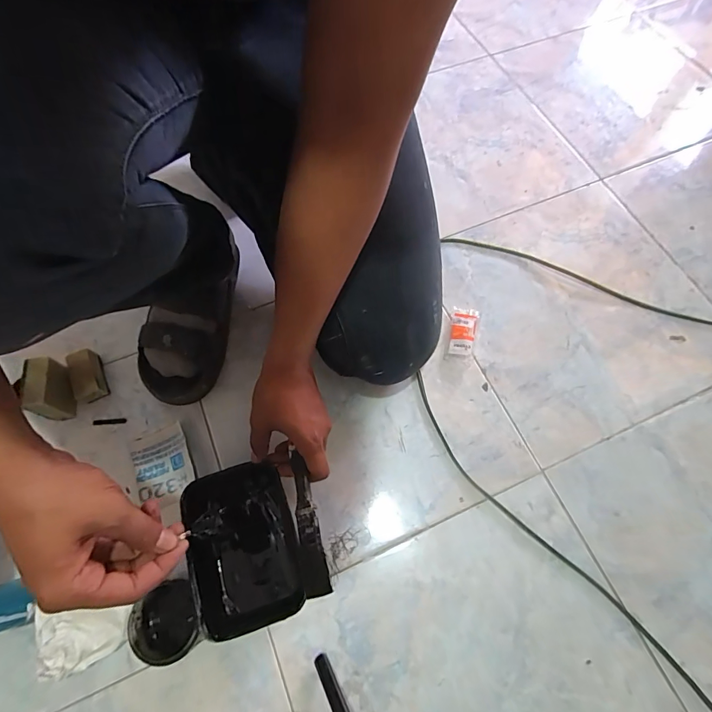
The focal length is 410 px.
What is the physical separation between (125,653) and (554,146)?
1.029 meters

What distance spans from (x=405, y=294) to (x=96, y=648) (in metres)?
0.514

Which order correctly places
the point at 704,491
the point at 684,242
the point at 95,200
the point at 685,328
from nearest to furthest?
1. the point at 95,200
2. the point at 704,491
3. the point at 685,328
4. the point at 684,242

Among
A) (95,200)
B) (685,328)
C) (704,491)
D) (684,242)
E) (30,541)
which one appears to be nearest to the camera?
(95,200)

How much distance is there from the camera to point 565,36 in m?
0.902

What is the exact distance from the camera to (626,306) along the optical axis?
25.34 inches

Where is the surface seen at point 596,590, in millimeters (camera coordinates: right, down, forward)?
(290, 283, 488)

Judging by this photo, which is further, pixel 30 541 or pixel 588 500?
pixel 588 500

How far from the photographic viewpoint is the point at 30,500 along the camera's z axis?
0.257 m

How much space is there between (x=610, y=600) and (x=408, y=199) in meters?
0.524

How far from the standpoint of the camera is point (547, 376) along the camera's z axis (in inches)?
23.28

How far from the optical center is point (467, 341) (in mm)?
595

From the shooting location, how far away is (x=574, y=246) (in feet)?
2.250

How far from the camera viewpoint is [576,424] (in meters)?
0.563

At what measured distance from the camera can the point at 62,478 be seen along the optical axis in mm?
271

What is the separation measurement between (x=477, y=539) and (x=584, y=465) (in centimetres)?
18.0

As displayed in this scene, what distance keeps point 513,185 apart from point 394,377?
0.481 m

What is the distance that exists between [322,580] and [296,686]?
163mm

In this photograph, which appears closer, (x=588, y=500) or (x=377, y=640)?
(x=377, y=640)

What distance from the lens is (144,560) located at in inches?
12.78

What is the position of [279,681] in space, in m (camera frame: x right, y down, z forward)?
(-0.085, 0.364, 0.452)

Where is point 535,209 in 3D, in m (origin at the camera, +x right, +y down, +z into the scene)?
(0.315, -0.257, 0.711)
